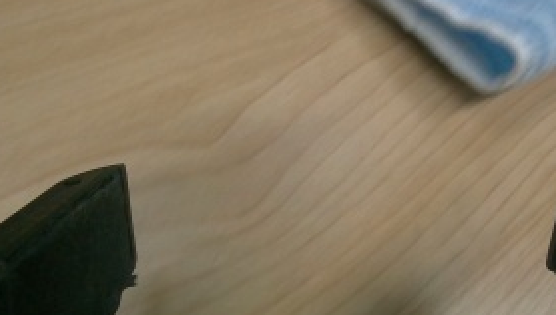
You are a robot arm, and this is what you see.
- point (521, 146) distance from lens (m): 0.147
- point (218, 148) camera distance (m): 0.135
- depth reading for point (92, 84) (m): 0.141
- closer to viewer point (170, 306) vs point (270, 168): point (170, 306)
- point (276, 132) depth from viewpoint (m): 0.140
